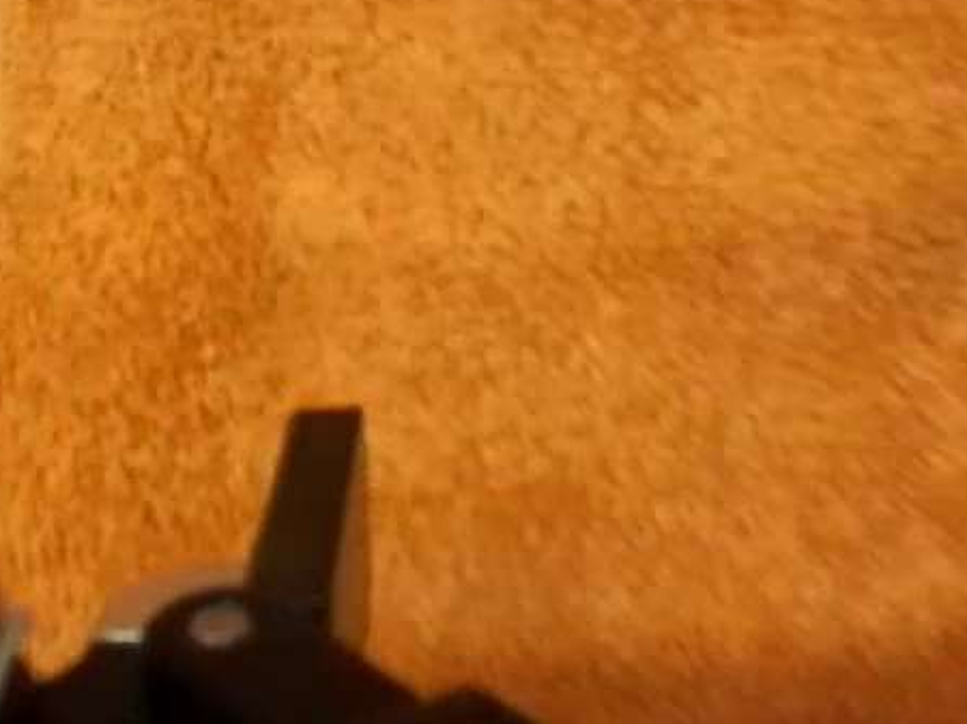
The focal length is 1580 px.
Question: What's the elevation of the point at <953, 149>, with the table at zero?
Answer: It's 0.000 m up.

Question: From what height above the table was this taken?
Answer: The camera is at 0.219 m.

